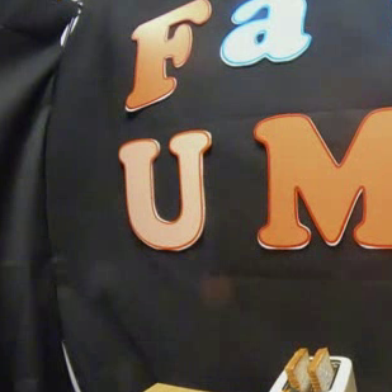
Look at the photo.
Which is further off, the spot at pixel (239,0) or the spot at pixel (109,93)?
The spot at pixel (109,93) is the farther one.
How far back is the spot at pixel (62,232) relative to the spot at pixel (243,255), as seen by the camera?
Just about 0.409 metres.
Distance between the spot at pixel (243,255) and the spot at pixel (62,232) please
My estimate is 0.692 metres.
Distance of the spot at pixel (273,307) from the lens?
It's roughly 0.863 metres from the lens.
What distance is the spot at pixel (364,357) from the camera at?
I'd estimate 0.741 metres.
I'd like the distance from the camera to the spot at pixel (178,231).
1.022 metres.
